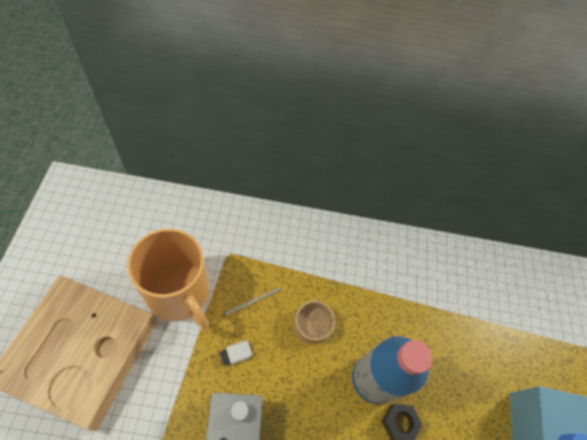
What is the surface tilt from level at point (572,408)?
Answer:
0°.
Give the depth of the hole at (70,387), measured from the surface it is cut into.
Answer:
4 mm.
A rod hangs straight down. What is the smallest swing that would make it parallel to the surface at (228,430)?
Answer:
90°.
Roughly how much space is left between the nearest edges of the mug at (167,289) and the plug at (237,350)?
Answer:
36 mm.
